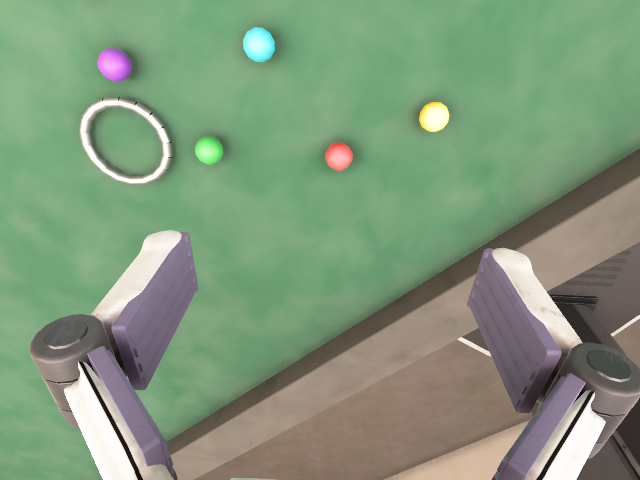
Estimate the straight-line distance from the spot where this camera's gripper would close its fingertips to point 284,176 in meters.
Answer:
0.152

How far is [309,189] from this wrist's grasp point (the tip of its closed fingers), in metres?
0.152

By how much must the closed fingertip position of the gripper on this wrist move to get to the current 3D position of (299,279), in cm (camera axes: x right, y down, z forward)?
(-2.2, 2.3, 18.9)

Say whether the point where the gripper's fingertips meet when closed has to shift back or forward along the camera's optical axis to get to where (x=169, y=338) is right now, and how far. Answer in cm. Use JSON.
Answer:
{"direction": "back", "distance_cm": 1.8}

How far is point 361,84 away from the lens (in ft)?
0.790

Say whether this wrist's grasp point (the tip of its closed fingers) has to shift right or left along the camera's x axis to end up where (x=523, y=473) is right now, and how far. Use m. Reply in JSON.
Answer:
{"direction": "right", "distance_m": 0.031}

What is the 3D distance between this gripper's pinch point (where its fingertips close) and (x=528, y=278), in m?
0.060

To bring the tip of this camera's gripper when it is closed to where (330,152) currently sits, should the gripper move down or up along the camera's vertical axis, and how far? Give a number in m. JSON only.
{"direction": "up", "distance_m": 0.065}

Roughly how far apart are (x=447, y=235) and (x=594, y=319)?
2.600 ft

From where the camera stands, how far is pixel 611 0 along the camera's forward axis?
214mm

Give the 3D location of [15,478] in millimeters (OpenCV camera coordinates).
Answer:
(-402, 315, 519)

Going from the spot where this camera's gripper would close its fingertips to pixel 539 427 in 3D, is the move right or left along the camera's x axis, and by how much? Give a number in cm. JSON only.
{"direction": "right", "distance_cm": 3.7}

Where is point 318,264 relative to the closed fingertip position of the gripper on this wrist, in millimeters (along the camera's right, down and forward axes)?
(-6, 10, 180)

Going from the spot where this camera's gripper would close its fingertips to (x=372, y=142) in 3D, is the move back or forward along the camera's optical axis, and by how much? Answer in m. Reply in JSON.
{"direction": "forward", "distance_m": 0.124}

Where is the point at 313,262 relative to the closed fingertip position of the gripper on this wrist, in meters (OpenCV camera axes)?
(-0.010, 0.008, 0.179)

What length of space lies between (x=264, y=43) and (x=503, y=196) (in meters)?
0.189

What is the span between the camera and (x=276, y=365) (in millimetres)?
384

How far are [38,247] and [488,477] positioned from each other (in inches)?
71.62

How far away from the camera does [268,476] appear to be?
1.913m

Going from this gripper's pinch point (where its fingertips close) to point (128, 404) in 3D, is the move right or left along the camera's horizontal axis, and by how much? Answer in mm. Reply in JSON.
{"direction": "left", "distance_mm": 42}
